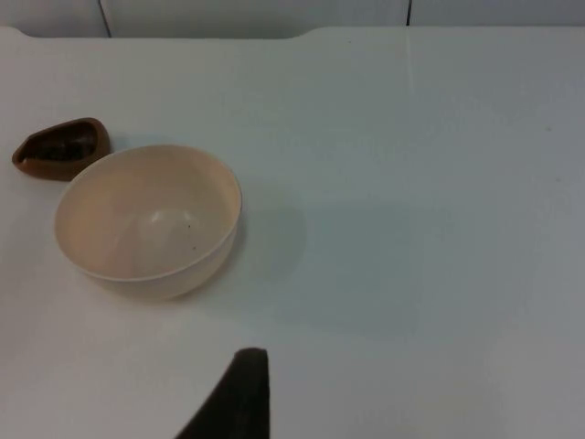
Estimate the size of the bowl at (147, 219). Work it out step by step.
Physical span ≈ 14.0 cm
Opposite edges: (55, 221), (237, 221)
Apparent span = 237 − 55 = 182 px
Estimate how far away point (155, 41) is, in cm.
72.0
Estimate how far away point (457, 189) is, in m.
0.528
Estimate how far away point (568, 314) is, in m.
0.437
